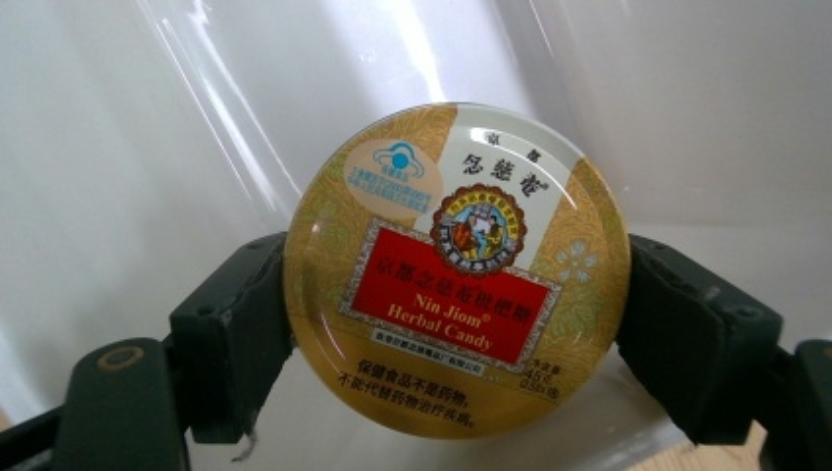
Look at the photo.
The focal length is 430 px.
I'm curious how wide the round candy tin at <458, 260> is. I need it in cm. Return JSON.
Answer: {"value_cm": 6.0}
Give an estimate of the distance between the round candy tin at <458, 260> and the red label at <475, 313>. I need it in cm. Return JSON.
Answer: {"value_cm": 1.0}
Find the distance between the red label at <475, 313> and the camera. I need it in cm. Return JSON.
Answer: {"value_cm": 7.4}
